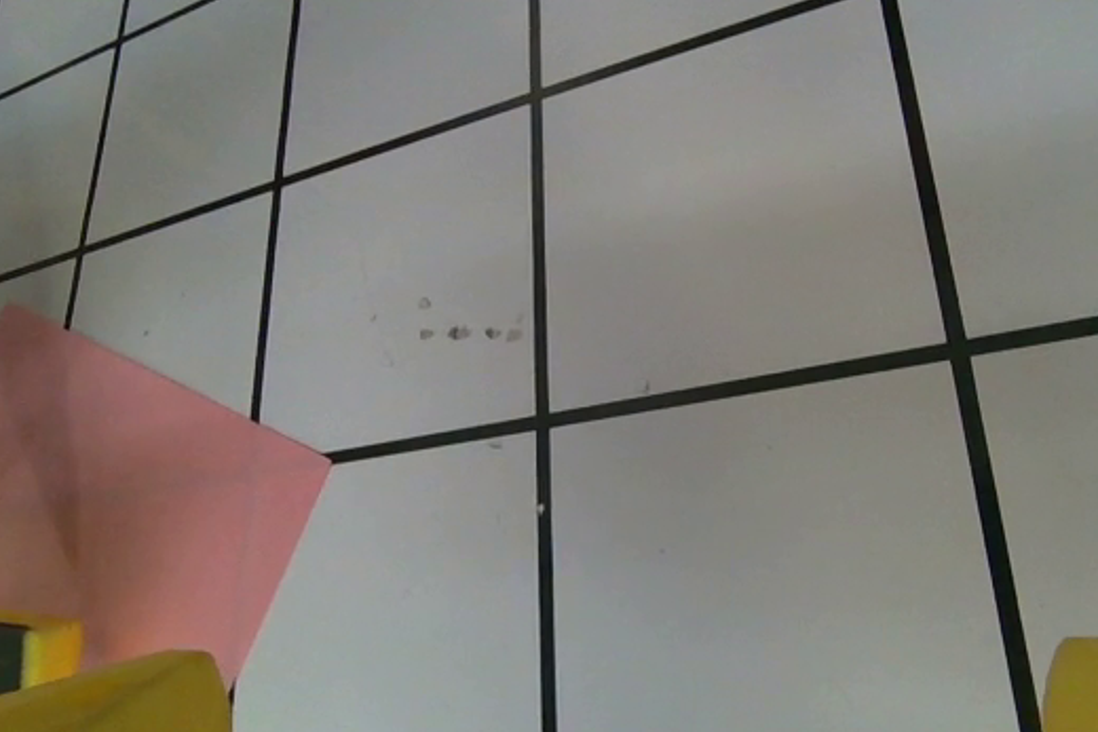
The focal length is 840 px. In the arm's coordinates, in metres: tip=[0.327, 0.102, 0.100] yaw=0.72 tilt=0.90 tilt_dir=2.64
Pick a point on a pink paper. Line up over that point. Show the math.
Pink paper: pixel (108, 498)
Where the gripper would land: (804, 693)
Gap right in the picture: about -0.222 m
Gap up in the picture: about 0.062 m
Picture right, in the arm's axes = (cos(yaw), sin(yaw)) = (cos(0.72), sin(0.72)) = (0.752, 0.659)
Picture up, in the arm's axes = (-sin(yaw), cos(yaw)) = (-0.659, 0.752)
Move = gap right * picture right + gap up * picture up = -0.222 * (0.752, 0.659) + 0.062 * (-0.659, 0.752) = (-0.208, -0.100) m
Target = tip + move = (0.327, 0.102) + (-0.208, -0.100) = (0.119, 0.002) m
Distance to move = sqrt((-0.208)^2 + (-0.100)^2) = 0.231 m
Lined up to begin with (within 0.02 m)? 0.231 >= 0.02, so no
